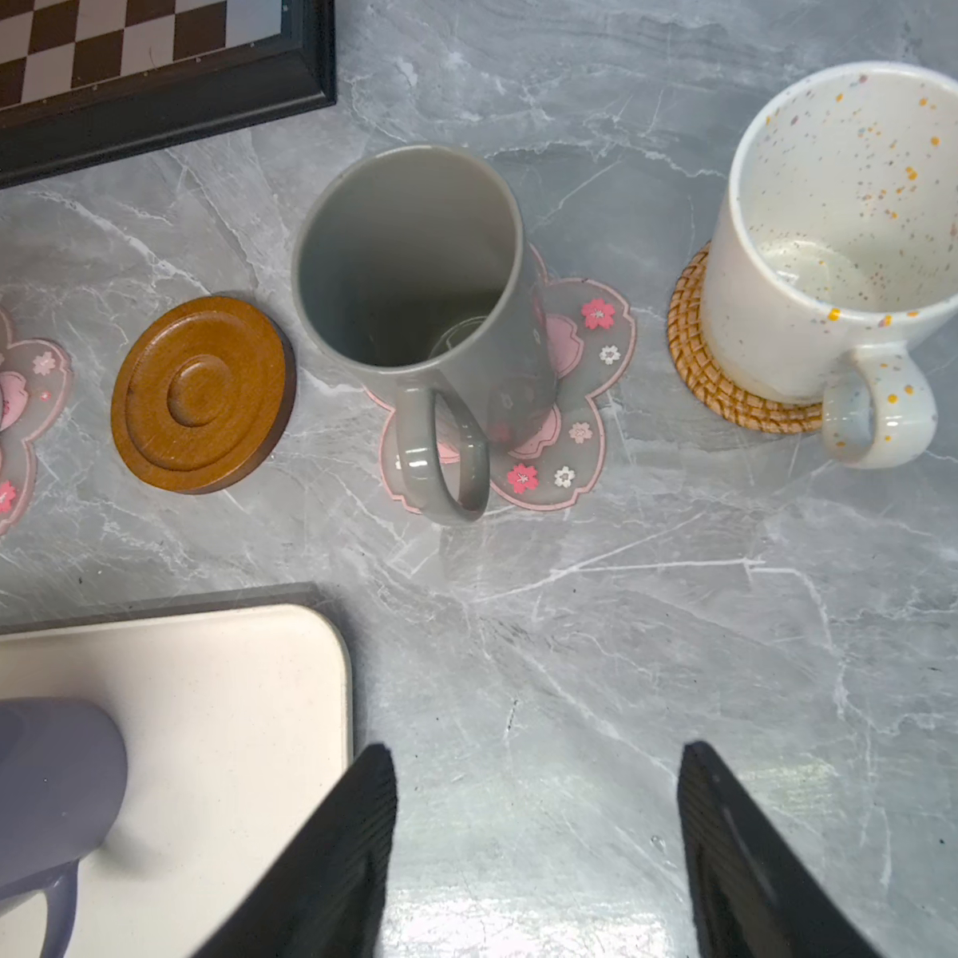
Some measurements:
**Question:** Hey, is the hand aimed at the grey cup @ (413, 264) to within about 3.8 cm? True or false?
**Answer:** False

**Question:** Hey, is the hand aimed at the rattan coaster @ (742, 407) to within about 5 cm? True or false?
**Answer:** False

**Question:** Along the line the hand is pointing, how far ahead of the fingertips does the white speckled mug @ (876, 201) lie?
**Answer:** About 18 cm

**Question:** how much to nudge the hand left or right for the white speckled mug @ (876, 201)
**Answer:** Right 14 cm

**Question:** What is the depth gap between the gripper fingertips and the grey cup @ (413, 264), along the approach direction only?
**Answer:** About 18 cm

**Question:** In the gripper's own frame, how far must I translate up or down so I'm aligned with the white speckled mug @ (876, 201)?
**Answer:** Up 8 cm

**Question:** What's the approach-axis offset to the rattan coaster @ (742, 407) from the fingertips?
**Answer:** About 18 cm

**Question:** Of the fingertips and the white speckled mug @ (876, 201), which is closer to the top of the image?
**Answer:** The white speckled mug @ (876, 201)

